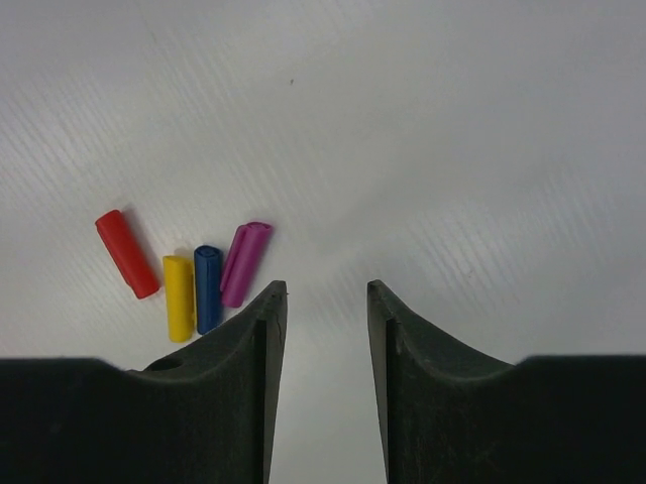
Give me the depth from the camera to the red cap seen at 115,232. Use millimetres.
approximately 176 mm
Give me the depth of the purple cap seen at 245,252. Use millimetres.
approximately 179 mm
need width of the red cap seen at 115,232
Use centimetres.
approximately 1.3 cm
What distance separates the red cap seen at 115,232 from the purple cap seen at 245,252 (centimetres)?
approximately 5.9 cm
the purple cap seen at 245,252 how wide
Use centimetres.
approximately 1.5 cm
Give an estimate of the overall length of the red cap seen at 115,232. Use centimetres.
approximately 4.1 cm
